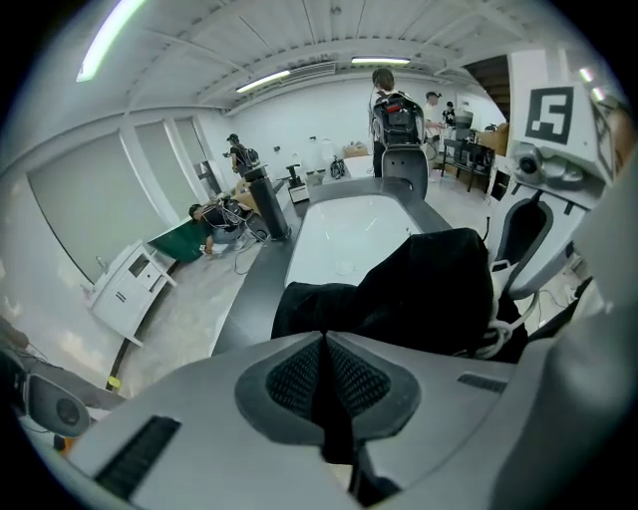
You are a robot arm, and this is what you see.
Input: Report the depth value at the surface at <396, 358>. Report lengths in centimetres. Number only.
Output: 6
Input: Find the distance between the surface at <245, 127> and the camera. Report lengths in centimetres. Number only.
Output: 311
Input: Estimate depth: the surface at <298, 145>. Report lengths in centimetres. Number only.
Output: 355
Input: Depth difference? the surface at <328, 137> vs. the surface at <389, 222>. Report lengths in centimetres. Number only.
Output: 295
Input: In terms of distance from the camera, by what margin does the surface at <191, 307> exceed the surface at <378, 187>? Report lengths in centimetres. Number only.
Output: 72
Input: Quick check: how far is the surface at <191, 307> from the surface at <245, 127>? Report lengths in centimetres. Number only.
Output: 452
